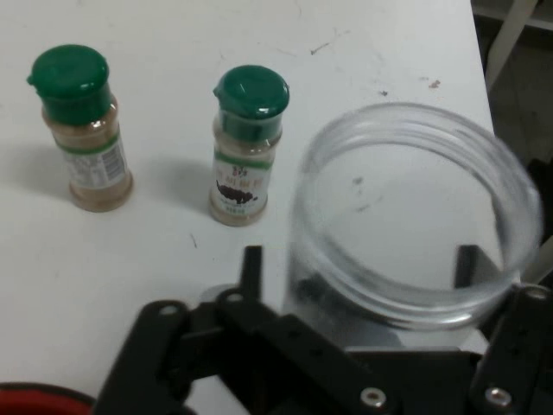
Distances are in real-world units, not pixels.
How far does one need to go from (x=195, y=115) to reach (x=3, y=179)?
0.134 metres

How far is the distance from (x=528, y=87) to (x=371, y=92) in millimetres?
1051

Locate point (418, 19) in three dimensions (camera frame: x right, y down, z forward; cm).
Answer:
(13.0, -17.3, 48.5)

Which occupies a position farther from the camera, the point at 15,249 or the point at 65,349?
the point at 15,249

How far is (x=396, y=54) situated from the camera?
0.453 meters

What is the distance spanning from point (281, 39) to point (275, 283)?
23.0 cm

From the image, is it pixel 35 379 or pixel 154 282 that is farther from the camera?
pixel 154 282

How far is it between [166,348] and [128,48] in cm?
35.2

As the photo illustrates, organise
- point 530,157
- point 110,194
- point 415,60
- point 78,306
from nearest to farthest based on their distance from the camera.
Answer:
point 78,306, point 110,194, point 415,60, point 530,157

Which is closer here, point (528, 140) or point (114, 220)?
point (114, 220)

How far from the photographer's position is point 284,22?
1.514 ft

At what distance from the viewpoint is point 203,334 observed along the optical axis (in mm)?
132

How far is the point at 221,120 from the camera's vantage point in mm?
270

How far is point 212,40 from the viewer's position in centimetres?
43.6

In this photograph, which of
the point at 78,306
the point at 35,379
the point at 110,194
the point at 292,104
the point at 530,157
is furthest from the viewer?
the point at 530,157

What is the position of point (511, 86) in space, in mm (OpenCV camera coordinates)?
(573, -297, 1293)

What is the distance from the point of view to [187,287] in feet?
1.014

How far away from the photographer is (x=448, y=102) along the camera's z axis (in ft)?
1.397

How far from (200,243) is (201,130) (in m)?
0.095

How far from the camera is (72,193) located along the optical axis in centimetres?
32.8

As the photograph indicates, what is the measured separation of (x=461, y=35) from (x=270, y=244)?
0.947ft

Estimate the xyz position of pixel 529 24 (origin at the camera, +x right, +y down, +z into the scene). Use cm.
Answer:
(51.7, -37.5, 108.3)

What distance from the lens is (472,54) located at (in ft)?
1.525
